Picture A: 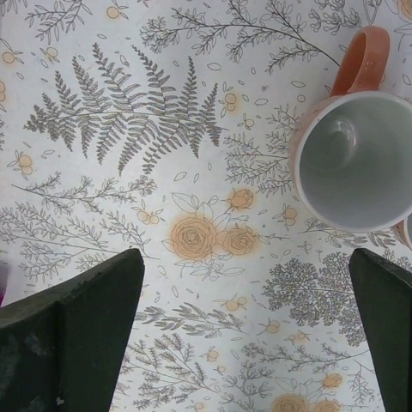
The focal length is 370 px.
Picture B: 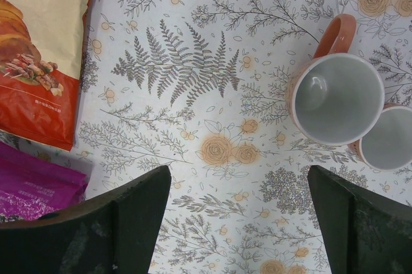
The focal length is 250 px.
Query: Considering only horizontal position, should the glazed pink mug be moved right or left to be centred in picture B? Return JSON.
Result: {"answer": "left"}
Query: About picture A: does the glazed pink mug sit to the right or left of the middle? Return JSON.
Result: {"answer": "right"}
